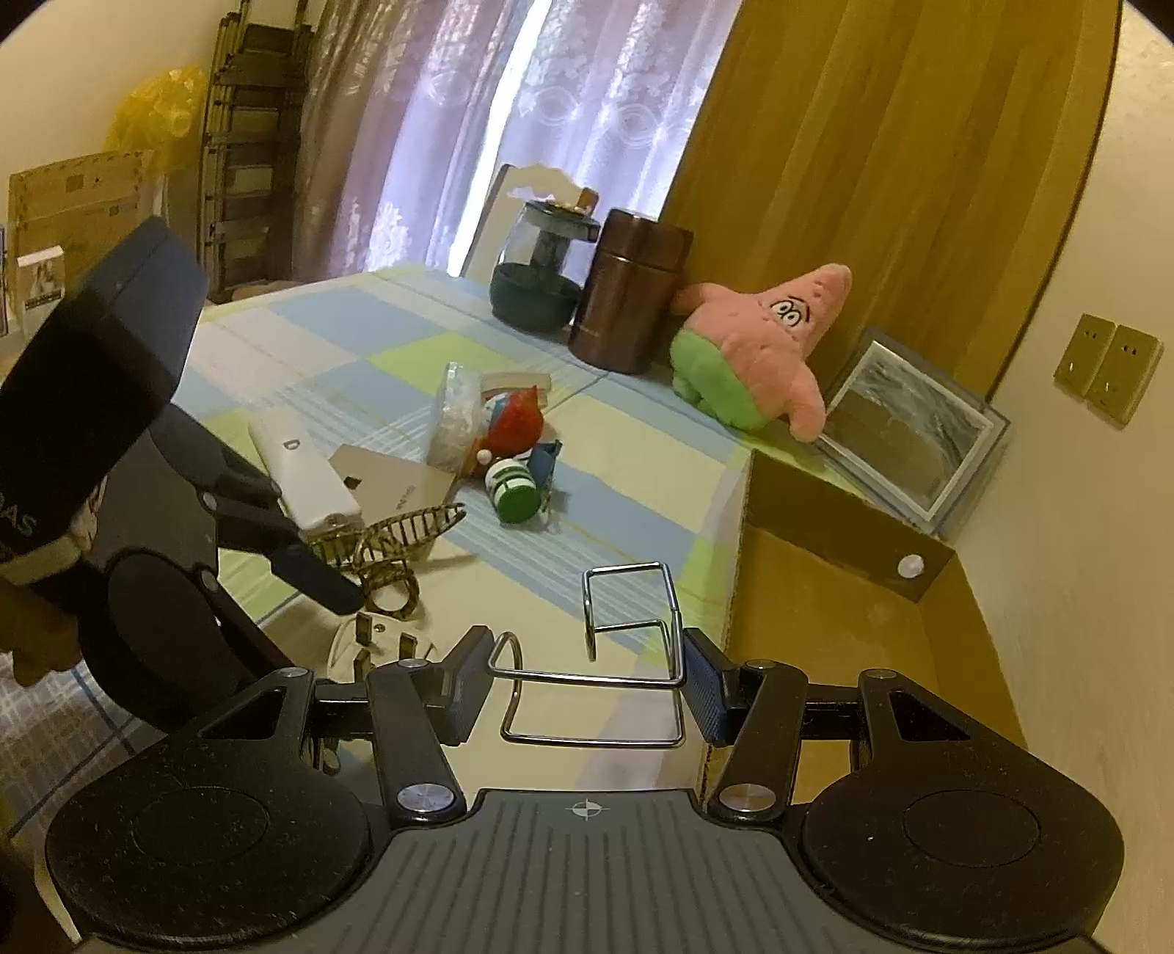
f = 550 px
What does the green-and-white spool measure across?
A) 0.031 m
B) 0.052 m
C) 0.011 m
D) 0.018 m
A)
